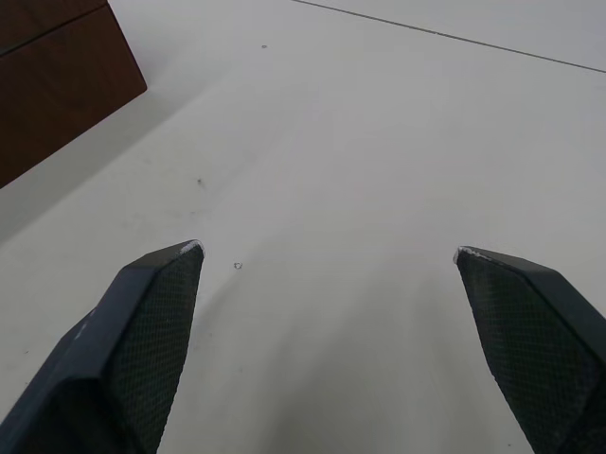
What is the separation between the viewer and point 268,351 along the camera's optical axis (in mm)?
124

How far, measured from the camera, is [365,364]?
0.390 ft

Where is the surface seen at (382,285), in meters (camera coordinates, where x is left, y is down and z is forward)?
(-0.029, 0.021, 0.134)

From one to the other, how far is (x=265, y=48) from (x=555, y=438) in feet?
0.80

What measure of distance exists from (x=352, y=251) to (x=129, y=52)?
0.585 feet

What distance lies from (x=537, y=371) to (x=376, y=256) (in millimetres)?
77

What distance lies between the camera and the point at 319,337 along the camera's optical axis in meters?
0.13

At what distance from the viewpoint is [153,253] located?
0.09 metres

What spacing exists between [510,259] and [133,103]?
219 mm

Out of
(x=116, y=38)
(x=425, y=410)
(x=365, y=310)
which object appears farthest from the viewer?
(x=116, y=38)

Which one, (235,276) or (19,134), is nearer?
(235,276)

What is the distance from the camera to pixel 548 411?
2.58 inches

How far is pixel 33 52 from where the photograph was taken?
176mm

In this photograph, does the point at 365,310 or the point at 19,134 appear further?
the point at 19,134

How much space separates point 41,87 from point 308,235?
158 millimetres

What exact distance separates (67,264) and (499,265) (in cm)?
16.0

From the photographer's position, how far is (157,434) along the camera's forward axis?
0.07m

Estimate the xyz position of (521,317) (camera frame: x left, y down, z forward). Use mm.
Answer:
(-44, 18, 72)

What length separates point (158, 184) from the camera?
178 millimetres

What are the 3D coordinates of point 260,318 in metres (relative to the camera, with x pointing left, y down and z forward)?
(0.014, 0.033, 0.132)

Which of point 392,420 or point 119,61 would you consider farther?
point 119,61

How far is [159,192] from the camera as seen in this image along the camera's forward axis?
0.573ft

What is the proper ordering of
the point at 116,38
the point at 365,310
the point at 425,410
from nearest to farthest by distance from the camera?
the point at 425,410 < the point at 365,310 < the point at 116,38
